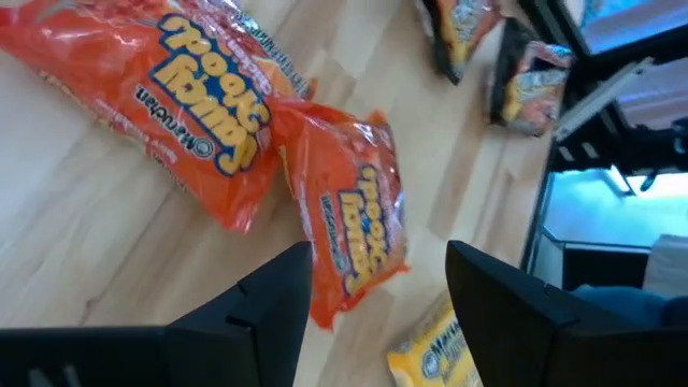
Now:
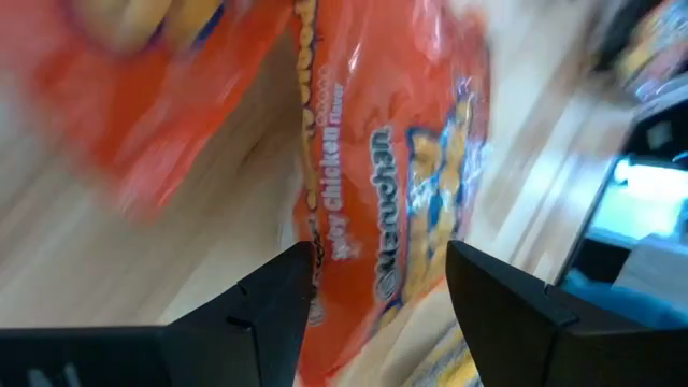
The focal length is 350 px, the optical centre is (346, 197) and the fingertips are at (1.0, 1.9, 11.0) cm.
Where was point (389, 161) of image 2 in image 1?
[330, 208]
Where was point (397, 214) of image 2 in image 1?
[337, 232]
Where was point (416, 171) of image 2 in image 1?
[346, 210]
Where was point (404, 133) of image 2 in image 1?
[335, 193]
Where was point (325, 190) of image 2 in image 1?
[303, 226]
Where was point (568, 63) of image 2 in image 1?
[471, 120]
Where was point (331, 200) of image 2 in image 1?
[307, 230]
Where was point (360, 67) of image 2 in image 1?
[307, 169]
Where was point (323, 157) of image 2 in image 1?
[301, 212]
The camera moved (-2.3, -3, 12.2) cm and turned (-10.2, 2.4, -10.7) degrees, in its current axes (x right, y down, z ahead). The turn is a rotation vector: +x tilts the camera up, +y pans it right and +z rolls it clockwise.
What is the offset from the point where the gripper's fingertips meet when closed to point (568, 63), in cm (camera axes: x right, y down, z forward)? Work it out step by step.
In image 1: (471, 120)
Lens distortion: small
With the camera's turn undone = (471, 120) rotated by (10.2, -2.4, 10.7) degrees = (479, 78)
Disparity in x = 479 - 568 = -89 px
Pixels from centre = 479 - 346 = 133 px
Depth = (focal length · move right - pixels from centre · move ahead) / disparity = (350 · (-2.3) - 133 · 12.2) / (-89) = (-805 - 1622.6) / (-89) = -2427.6 / (-89) = 27.3 cm
Right of the camera ≈ 17.6 cm
Down from the camera ≈ -10.5 cm
Offset = (right, down, depth) - fingertips = (17.6, -10.5, 27.3) - (1.0, 1.9, 11.0) = (16.6, -12.4, 16.3) cm
Would the fingertips close on that exact spot? no
